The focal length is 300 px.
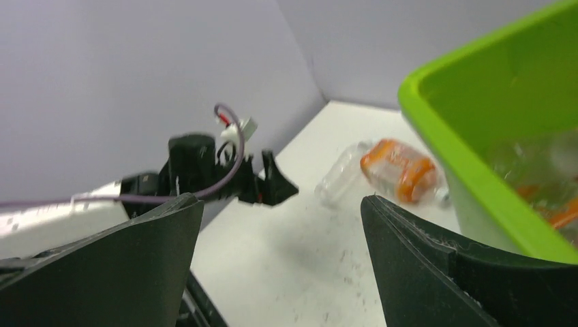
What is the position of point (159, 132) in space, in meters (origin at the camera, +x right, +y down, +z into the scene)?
(-0.333, -0.080, 0.769)

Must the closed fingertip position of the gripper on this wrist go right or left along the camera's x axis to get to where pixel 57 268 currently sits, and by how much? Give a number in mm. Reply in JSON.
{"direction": "left", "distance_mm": 42}

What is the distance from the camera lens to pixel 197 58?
0.780 m

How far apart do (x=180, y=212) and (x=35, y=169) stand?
715 millimetres

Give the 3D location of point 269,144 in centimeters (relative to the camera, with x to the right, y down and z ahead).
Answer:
(-5.8, -6.2, 99.4)

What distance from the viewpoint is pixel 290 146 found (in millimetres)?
984

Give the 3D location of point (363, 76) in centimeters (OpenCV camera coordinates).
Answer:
(22.3, -25.2, 85.9)

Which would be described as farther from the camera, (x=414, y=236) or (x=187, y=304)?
(x=187, y=304)

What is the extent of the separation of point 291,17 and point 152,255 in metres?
0.923

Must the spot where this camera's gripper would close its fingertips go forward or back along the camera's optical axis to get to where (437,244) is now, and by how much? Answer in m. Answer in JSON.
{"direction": "back", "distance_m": 0.067}

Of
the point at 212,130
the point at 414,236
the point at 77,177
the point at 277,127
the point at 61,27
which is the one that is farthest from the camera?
the point at 277,127

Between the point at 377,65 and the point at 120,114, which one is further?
the point at 377,65

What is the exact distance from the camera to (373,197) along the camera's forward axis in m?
0.135

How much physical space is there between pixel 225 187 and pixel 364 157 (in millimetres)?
343

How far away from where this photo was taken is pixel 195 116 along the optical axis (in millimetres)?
816

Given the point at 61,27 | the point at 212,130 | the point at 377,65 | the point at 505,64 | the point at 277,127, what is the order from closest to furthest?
the point at 505,64 → the point at 61,27 → the point at 377,65 → the point at 212,130 → the point at 277,127

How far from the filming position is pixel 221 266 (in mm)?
745

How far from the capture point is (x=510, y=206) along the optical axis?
15.4cm

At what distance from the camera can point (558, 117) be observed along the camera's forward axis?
0.992ft

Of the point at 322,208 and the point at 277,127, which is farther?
the point at 277,127

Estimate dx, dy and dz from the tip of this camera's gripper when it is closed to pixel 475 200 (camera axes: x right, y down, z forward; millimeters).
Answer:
(112, 3, 20)

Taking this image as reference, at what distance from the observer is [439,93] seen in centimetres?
28.0

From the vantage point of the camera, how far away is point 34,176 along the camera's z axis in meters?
0.633

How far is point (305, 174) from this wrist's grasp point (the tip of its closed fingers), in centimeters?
69.9

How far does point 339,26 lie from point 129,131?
0.604m

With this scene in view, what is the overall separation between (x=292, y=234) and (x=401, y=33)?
1.739 ft

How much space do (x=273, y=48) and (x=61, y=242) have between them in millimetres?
736
